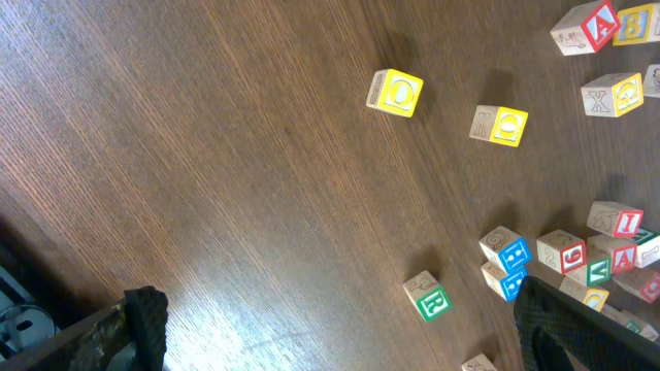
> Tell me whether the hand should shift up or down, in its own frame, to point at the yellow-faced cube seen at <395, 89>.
up
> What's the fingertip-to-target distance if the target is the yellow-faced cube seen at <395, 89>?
roughly 0.201 m
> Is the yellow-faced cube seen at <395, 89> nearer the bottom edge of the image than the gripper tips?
no
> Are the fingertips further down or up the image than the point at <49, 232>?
down
